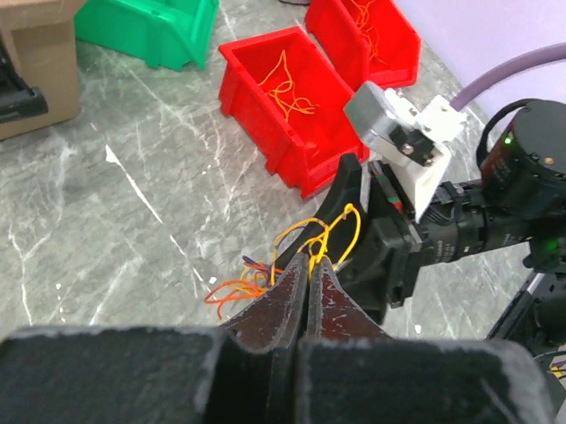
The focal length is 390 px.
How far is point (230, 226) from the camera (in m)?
0.414
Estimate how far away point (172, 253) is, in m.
0.377
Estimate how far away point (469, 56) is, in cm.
73.2
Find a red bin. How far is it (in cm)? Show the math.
Pixel: (284, 81)
Edge pixels: (250, 136), (334, 70)
Size in the image = √((334 − 250)² + (136 − 70)²) = 107 px
True size ≈ 12.9 cm
Depth = focal length × true size / size in the image = 390 × 12.9 / 107 = 47.0 cm
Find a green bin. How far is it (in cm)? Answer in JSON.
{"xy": [158, 31], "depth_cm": 40.7}
